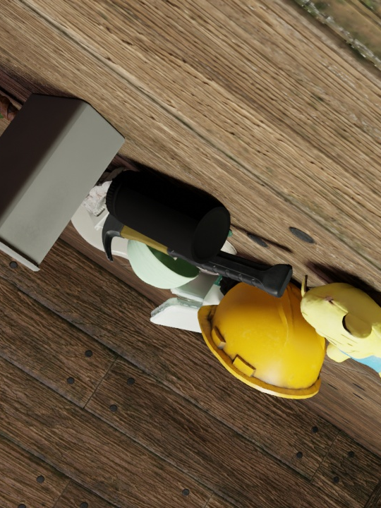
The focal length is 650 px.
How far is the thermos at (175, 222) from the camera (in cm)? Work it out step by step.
Edges: (110, 184), (225, 239)
Real span across the view ~ 18.9 cm
Span in the image = sqrt((225 - 110)**2 + (239 - 184)**2) = 127 px
Distance from the camera = focal length * real span / span in the image = 650 * 18.9 / 127 = 96.7 cm
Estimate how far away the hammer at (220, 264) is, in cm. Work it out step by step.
Edges: (101, 234), (287, 285)
Real span across the view ~ 29.2 cm
Span in the image = sqrt((287 - 101)**2 + (285 - 234)**2) = 193 px
Distance from the camera = focal length * real span / span in the image = 650 * 29.2 / 193 = 98.3 cm
